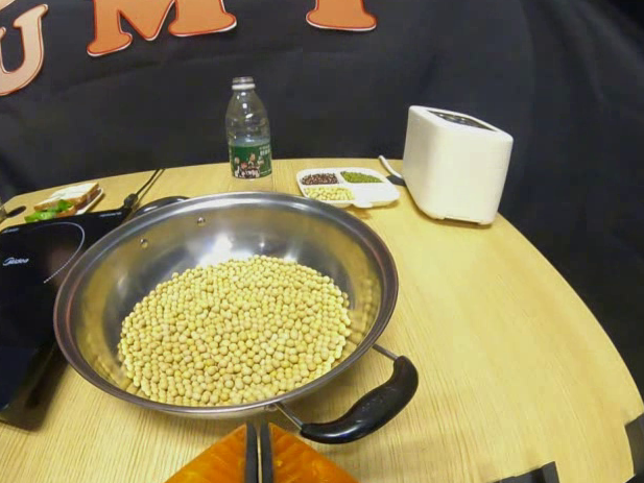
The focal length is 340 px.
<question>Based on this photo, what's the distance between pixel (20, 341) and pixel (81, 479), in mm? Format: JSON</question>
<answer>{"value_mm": 140}</answer>
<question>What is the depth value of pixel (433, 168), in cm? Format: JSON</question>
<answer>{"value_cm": 43.9}</answer>
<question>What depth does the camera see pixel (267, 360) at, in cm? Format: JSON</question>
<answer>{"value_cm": 22.7}</answer>
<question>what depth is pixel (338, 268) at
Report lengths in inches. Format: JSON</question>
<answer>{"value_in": 12.0}</answer>
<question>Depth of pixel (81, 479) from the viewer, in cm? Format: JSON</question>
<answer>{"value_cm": 11.7}</answer>
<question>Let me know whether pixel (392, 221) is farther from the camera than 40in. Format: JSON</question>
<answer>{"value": false}</answer>
